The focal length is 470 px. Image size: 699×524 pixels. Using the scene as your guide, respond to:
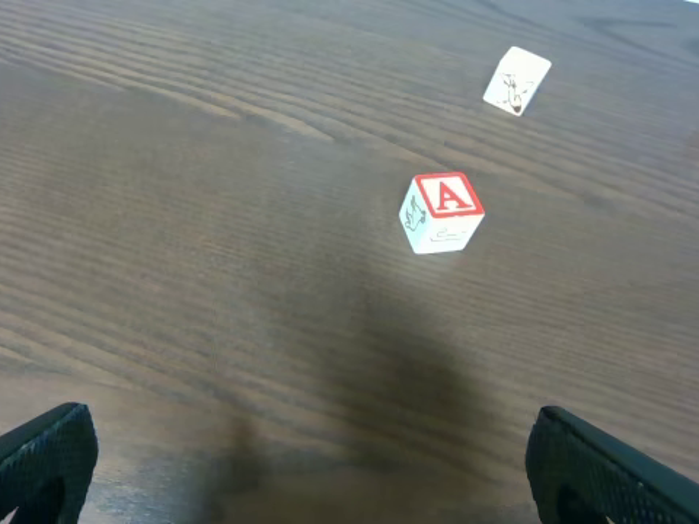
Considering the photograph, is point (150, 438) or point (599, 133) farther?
point (599, 133)

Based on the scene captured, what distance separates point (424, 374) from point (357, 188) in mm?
115

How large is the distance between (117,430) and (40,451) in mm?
119

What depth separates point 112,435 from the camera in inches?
6.97

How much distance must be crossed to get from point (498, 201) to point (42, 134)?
27.0 cm

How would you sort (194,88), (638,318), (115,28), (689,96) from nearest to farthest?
(638,318)
(194,88)
(115,28)
(689,96)

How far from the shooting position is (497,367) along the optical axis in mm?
228

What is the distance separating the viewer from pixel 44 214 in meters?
0.226

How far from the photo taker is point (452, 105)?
0.340m

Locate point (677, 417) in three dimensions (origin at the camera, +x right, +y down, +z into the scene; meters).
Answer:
(0.152, 0.072, 0.232)

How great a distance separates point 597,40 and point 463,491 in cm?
41.3

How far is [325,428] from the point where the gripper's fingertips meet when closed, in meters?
0.107

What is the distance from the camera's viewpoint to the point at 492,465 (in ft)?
0.661

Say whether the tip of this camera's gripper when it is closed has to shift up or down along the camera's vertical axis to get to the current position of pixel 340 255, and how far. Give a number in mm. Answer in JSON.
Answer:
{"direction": "up", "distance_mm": 37}

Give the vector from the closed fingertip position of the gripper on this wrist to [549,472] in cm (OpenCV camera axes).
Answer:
(4.7, 0.5, -0.4)

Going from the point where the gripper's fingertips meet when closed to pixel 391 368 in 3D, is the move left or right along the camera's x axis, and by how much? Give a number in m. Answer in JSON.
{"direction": "right", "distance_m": 0.028}

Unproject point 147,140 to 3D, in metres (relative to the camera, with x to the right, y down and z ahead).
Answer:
(-0.119, -0.071, 0.268)

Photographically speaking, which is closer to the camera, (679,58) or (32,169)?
(32,169)

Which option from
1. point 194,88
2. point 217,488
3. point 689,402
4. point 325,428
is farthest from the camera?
point 194,88

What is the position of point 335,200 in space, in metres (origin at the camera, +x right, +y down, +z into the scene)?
(-0.008, -0.035, 0.269)

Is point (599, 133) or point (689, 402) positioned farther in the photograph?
point (599, 133)

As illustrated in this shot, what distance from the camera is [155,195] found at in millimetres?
246

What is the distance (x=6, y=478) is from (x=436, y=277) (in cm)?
21.1

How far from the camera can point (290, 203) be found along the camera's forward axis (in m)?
0.261

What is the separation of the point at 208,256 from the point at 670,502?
204 millimetres

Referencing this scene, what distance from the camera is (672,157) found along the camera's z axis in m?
0.351

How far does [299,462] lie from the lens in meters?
0.186
